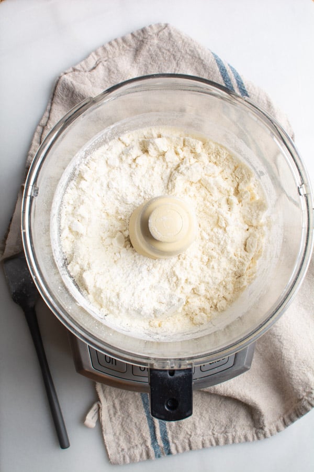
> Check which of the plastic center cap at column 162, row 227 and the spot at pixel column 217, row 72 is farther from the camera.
The spot at pixel column 217, row 72
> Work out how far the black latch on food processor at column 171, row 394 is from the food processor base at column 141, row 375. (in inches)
Roughly 2.8 in
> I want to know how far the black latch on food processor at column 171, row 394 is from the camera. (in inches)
Roughly 18.7 in
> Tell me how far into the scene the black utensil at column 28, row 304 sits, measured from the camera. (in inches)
Roughly 22.9 in
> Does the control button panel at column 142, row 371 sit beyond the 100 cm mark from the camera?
Nope
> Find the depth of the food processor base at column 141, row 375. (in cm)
Roughly 54.2 cm
